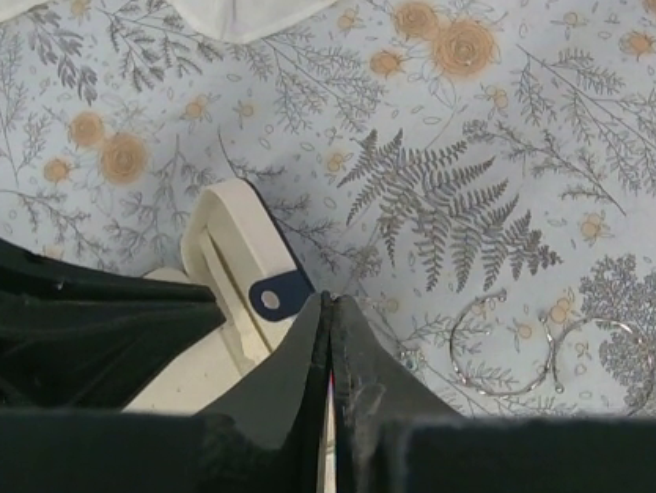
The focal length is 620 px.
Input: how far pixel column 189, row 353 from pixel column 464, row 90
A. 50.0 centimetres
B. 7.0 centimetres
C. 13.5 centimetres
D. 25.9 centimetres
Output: D.
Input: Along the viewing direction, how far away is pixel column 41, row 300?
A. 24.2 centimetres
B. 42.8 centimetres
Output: A.
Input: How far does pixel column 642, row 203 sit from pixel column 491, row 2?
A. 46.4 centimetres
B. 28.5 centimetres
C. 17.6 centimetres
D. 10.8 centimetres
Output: C.
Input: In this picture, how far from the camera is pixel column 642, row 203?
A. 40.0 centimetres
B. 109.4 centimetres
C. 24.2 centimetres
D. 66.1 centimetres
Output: A.
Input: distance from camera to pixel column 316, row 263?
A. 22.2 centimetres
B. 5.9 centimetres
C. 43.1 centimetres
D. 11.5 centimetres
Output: C.
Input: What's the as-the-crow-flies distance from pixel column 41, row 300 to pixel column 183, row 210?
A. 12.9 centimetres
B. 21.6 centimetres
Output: B.
